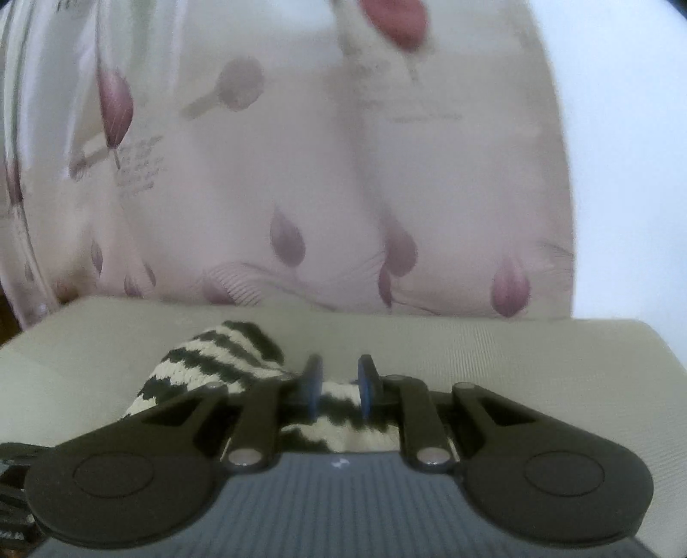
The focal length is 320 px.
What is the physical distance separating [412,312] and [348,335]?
9.3 cm

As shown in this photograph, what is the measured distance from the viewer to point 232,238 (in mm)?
445

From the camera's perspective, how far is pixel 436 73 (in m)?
0.258

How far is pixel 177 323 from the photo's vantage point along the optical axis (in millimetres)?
444

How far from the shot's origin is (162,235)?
1.481 feet

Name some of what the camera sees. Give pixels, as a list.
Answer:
- garment (214, 360)

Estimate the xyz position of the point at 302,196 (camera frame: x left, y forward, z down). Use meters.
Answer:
(0.051, 0.394, -0.118)

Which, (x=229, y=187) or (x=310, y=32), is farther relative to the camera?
(x=229, y=187)

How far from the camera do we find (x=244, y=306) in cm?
47.7

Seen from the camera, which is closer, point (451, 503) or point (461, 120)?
point (451, 503)

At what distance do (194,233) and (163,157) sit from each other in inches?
5.04

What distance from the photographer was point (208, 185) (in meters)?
0.414

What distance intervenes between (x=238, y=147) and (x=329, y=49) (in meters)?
0.177

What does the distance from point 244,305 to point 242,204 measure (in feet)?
0.520

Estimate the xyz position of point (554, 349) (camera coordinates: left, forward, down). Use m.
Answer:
(-0.234, 0.293, 0.067)

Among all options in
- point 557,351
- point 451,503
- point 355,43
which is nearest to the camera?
point 451,503

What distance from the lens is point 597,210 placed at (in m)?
0.291

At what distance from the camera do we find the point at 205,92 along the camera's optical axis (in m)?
0.353
